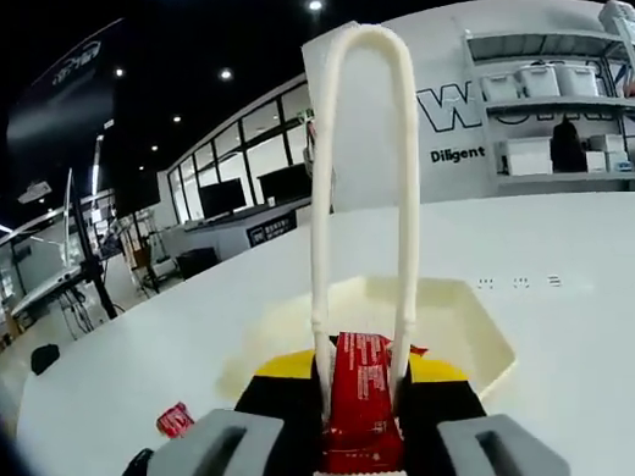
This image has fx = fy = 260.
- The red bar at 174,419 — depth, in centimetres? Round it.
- 14 cm
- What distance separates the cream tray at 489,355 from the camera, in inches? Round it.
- 5 in
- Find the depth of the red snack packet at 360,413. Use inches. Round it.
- 3 in
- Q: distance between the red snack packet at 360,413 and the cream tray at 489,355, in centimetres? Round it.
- 11 cm
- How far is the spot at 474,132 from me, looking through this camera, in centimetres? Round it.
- 186 cm
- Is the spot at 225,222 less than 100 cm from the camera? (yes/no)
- No
